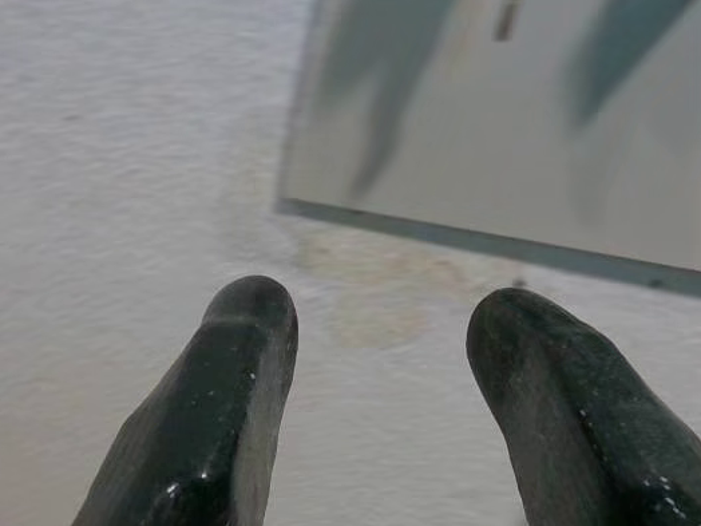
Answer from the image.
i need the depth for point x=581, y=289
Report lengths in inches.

8.0 inches

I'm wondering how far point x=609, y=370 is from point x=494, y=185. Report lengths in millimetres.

120 millimetres

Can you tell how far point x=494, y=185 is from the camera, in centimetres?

18.2 centimetres

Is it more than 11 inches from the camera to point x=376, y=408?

no

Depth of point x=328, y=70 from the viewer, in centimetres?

16.5 centimetres

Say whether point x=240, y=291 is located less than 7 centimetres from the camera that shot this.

no

